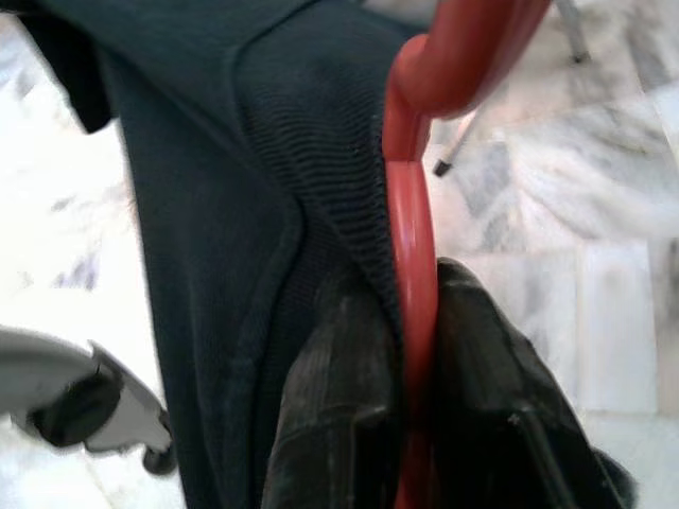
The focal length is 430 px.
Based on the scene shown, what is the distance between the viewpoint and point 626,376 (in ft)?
2.391

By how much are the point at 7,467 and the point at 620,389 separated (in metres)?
1.123

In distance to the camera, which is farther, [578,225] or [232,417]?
[578,225]

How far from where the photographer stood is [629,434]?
2.266 feet

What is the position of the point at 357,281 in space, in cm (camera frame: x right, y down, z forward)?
(0.3, 0.6, 7.0)

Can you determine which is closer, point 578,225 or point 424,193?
point 424,193

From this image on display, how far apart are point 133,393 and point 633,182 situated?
3.184 feet

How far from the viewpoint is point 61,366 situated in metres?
0.409

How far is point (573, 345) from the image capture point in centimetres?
76.2

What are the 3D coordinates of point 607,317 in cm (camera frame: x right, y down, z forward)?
(48.4, 12.7, 77.4)

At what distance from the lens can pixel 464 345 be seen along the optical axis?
61 mm

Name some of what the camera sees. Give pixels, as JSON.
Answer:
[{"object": "black shirt", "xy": [212, 180]}]

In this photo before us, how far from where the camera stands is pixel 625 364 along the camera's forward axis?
2.421 feet

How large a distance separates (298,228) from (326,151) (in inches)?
0.90

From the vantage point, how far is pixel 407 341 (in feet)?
0.218

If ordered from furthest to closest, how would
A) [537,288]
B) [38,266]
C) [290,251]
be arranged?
[38,266], [537,288], [290,251]

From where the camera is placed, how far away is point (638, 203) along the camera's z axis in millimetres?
854

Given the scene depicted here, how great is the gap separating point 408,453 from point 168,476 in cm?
84.2
